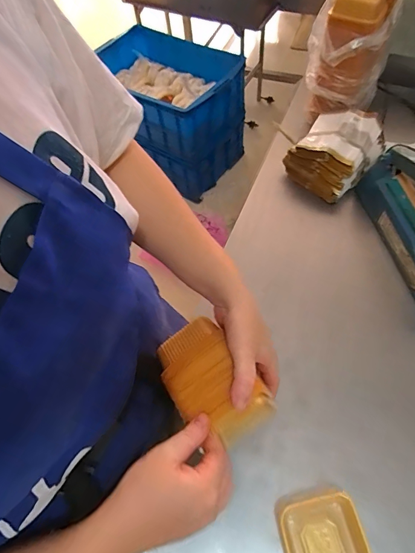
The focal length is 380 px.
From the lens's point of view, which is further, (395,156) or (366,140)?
(366,140)

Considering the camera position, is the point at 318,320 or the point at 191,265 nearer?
the point at 191,265

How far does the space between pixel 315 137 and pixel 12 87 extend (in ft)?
2.005

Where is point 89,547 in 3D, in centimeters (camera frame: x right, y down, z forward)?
(-9.1, 20.6, 31.3)

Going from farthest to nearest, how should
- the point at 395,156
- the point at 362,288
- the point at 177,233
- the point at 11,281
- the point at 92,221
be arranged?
1. the point at 362,288
2. the point at 395,156
3. the point at 177,233
4. the point at 92,221
5. the point at 11,281

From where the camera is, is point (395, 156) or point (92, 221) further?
point (395, 156)

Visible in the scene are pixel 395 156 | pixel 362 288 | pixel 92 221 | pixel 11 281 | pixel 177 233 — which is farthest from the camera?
pixel 362 288

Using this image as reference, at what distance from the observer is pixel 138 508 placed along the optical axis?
331 millimetres

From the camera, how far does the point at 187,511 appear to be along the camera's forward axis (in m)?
0.331

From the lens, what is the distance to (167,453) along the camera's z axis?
36.0cm

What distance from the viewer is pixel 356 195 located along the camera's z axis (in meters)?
0.703

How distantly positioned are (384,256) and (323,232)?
12.3 cm

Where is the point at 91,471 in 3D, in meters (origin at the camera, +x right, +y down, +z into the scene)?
(-0.105, 0.175, 0.364)

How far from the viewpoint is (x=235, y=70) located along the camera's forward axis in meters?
1.441

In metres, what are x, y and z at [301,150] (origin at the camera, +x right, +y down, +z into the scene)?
(0.176, -0.241, 0.678)

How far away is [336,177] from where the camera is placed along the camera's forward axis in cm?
65.9

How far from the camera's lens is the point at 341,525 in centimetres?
46.7

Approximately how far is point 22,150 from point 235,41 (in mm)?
1770

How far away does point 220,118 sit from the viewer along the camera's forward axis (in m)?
1.522

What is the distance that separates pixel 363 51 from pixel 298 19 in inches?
82.64

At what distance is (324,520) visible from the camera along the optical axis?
47.1cm

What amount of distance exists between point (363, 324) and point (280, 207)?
28.3 centimetres

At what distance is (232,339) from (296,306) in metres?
0.312
